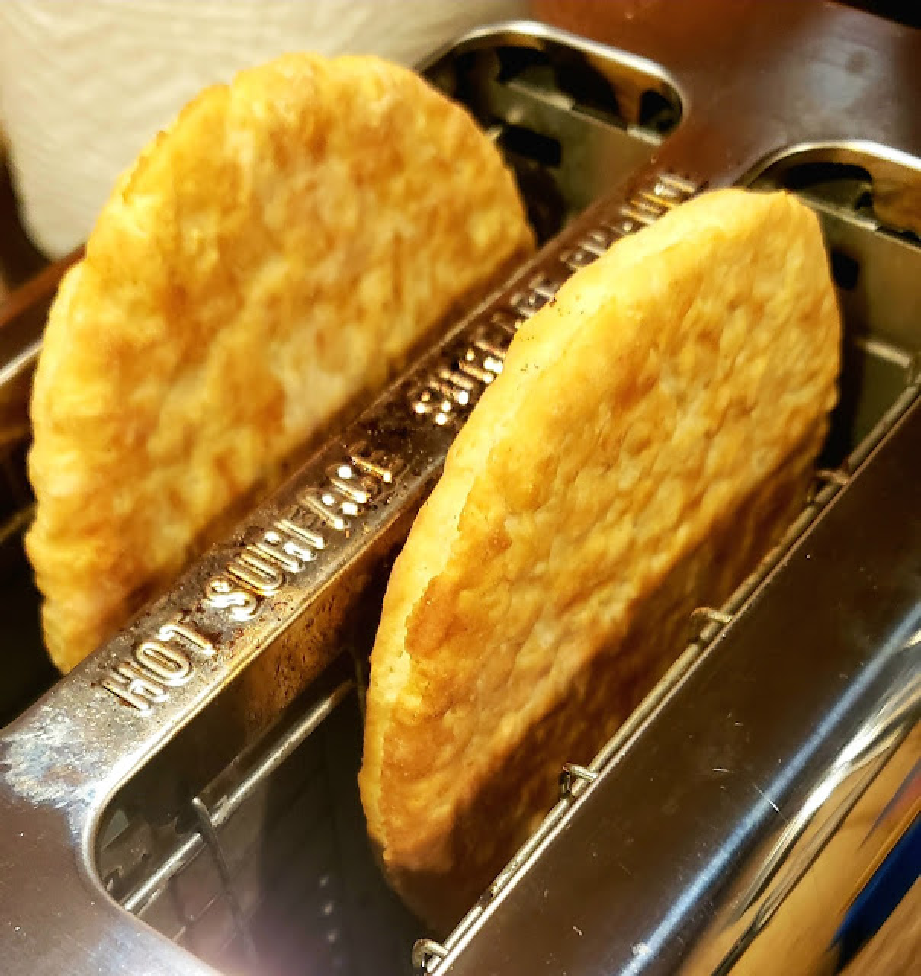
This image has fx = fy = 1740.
distance camera the toaster slot at [560, 113]
a: 267 millimeters
b: 169 millimeters
a
What's the z-distance of the spot at pixel [60, 504] from the camera?
a: 409 millimeters
b: 42 millimeters
c: 90 millimeters
d: 192 millimeters
d
From the camera, how far is the spot at pixel [757, 310]?
a: 205 millimeters
b: 27 millimeters
c: 53 millimeters
d: 104 millimeters
a
Estimate the real-world distance between the golden brown biscuit at [593, 526] and the toaster slot at [560, 113].
a: 56 millimeters
b: 97 millimeters
c: 169 millimeters
b
Depth ordering question: the spot at pixel [638, 8] in front of the golden brown biscuit at [593, 526] relative to the camera?
a: Yes
b: No
b
